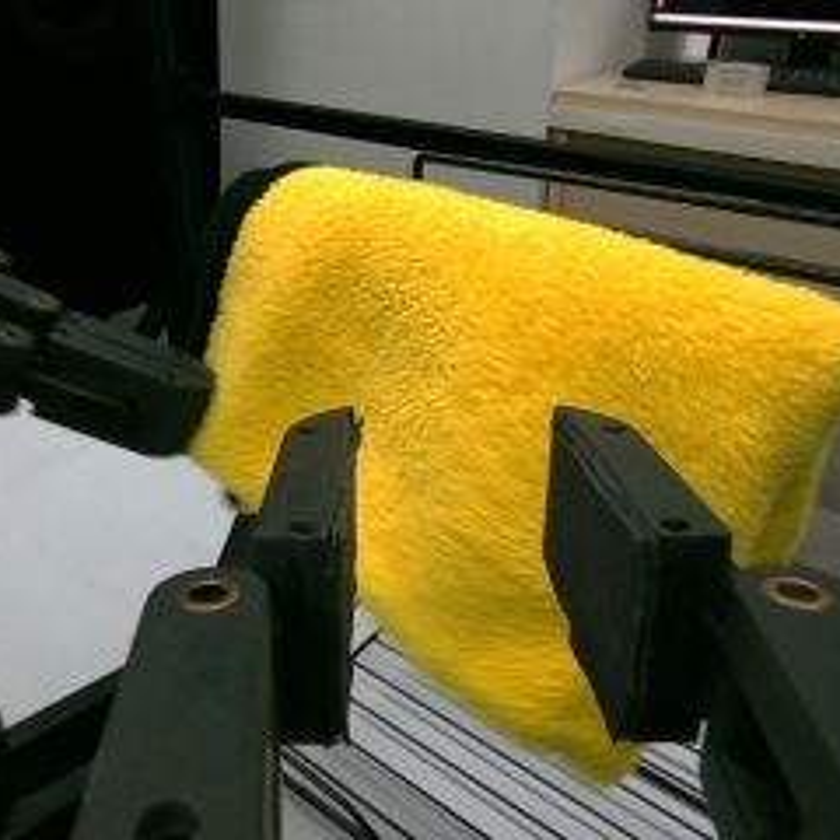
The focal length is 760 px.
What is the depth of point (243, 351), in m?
0.18
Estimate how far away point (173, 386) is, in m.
0.18
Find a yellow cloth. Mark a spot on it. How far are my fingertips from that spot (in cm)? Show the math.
Where the fingertips would meet: at (446, 477), depth ≈ 11.2 cm
Yellow cloth: at (435, 306), depth ≈ 15.6 cm
Forward = object depth - fingertip depth = 15.6 - 11.2 = 4.4 cm
Right of the fingertips ≈ 0.1 cm
Down from the fingertips ≈ -3.2 cm
Distance = sqrt(forward^2 + right^2 + down^2) = sqrt(4.4^2 + 0.1^2 + (-3.2)^2) = 5.4 cm
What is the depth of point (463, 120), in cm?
145.0
